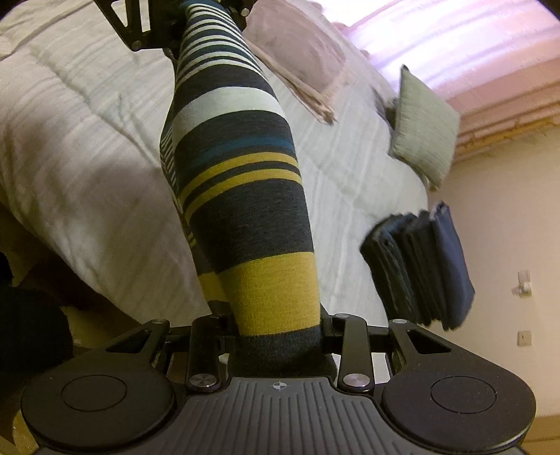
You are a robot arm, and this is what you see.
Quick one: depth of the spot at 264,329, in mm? ~87 mm
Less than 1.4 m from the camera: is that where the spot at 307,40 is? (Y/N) Y
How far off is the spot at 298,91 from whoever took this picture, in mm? ~615 mm
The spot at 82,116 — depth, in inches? ~11.3 in
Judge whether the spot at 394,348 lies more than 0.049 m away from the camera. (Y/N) Y
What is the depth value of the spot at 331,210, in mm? ~611 mm
